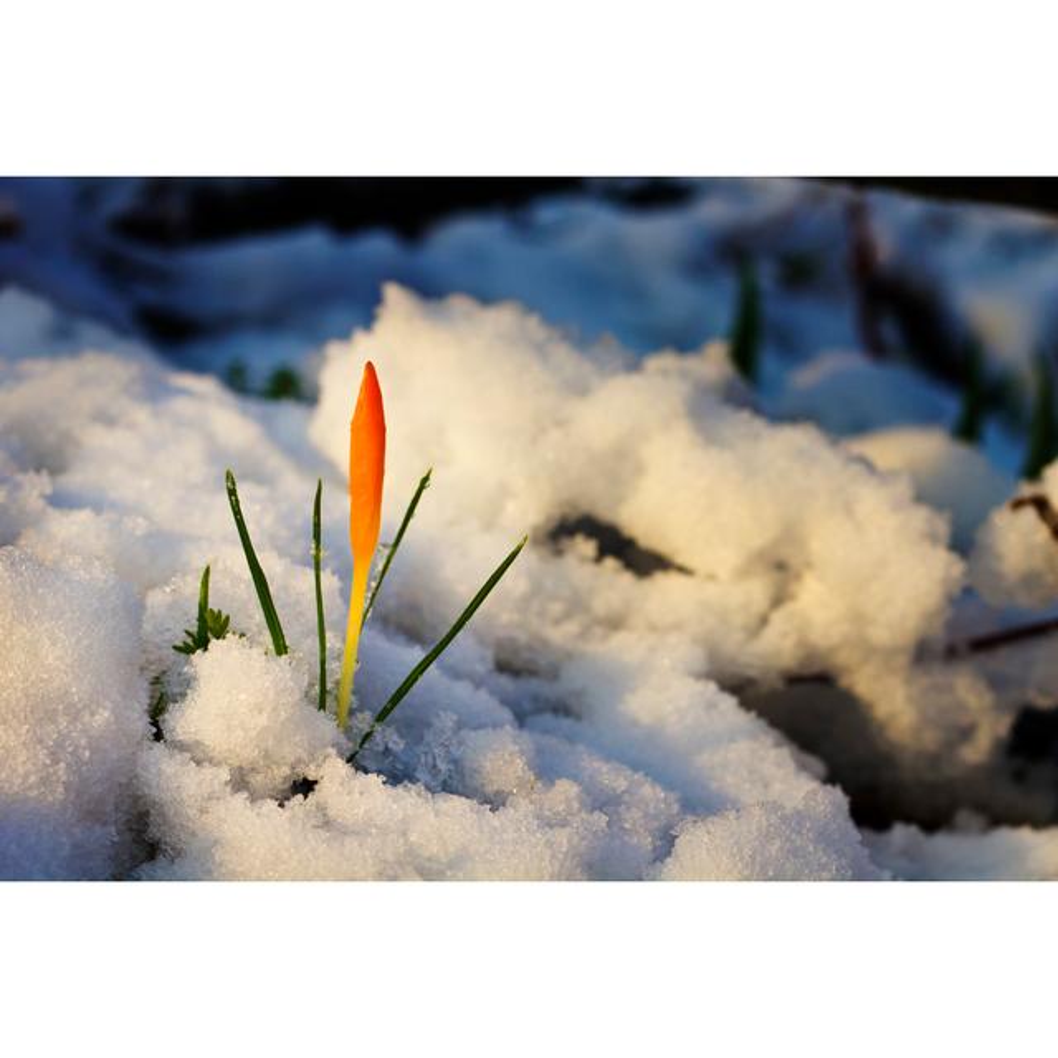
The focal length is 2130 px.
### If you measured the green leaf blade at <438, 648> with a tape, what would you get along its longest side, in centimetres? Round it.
5 centimetres

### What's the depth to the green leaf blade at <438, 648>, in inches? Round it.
16 inches

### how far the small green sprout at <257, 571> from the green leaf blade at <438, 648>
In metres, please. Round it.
0.04 metres

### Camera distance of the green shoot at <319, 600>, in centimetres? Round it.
40 centimetres

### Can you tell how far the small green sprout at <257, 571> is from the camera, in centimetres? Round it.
39 centimetres

